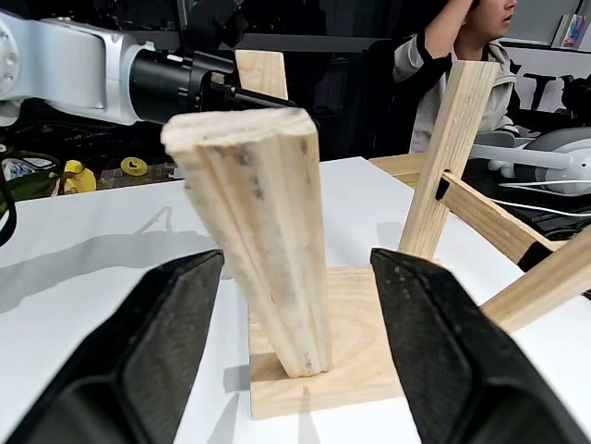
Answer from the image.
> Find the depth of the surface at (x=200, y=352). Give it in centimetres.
The camera is 8.4 centimetres from the surface at (x=200, y=352).
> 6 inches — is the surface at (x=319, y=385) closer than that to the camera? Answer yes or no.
no
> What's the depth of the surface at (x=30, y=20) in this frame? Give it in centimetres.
Roughly 16.8 centimetres.
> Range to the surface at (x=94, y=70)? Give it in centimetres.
The camera is 18.5 centimetres from the surface at (x=94, y=70).
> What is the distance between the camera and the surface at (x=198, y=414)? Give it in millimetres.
Close to 222 millimetres.
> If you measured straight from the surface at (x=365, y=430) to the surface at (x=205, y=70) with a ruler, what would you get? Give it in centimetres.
It's about 28.7 centimetres.
